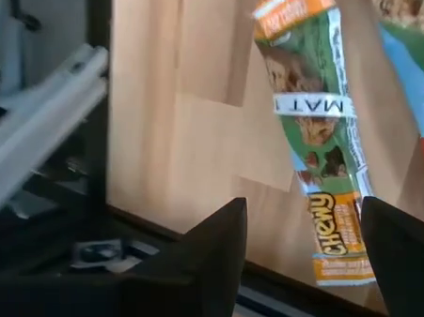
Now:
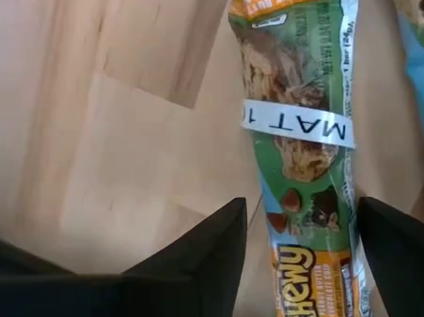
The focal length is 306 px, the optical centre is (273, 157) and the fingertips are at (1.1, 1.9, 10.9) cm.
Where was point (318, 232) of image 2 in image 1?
[333, 180]
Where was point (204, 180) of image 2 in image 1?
[256, 157]
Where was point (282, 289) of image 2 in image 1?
[316, 226]
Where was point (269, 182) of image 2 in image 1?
[295, 150]
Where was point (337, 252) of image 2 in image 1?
[349, 194]
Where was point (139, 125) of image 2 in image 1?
[208, 123]
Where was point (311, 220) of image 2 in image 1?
[327, 173]
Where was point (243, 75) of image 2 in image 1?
[269, 79]
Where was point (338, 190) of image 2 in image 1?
[343, 149]
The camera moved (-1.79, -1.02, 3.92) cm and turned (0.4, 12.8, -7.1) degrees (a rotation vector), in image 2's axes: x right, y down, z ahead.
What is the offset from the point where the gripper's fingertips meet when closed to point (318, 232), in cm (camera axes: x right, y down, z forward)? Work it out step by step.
Same point in image 1: (333, 180)
Lens distortion: small
Corrected for the turn = (333, 180) rotated by (-0.4, -12.8, 7.1) degrees = (261, 185)
Shift in x = 261 - 318 = -57 px
Pixels from centre = 261 - 273 = -12 px
Depth = (focal length * move right - pixels from centre * move ahead) / shift = (306 * (-1.79) - (-12) * 3.92) / (-57) = (-547.74 - (-47.04)) / (-57) = -500.7 / (-57) = 8.8 cm
Right of the camera = (x - centre x) * depth / focal length = (318 - 273) * 8.8 / 306 = 1.3 cm
Down from the camera = (y - centre y) * depth / focal length = (232 - 157) * 8.8 / 306 = 2.2 cm
Offset = (right, down, depth) - fingertips = (1.3, 2.2, 8.8) - (1.1, 1.9, 10.9) = (0.2, 0.3, -2.1) cm
Would closing now pinch that exact spot? yes
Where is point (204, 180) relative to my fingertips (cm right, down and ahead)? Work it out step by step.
Same point in image 1: (256, 157)
Lens distortion: small
Corrected for the turn = (256, 157) rotated by (-0.4, -12.8, 7.1) degrees = (186, 153)
Shift in y = 153 - 180 = -27 px
Pixels from centre = 153 - 157 = -4 px
Depth = (focal length * move down - pixels from centre * move ahead) / shift = (306 * (-1.02) - (-4) * 3.92) / (-27) = (-312.12 - (-15.68)) / (-27) = -296.44 / (-27) = 11.0 cm
Right of the camera = (x - centre x) * depth / focal length = (204 - 273) * 11.0 / 306 = -2.5 cm
Down from the camera = (y - centre y) * depth / focal length = (180 - 157) * 11.0 / 306 = 0.8 cm
Offset = (right, down, depth) - fingertips = (-2.5, 0.8, 11.0) - (1.1, 1.9, 10.9) = (-3.6, -1.1, 0.1) cm
Would closing now pinch that exact spot? maybe
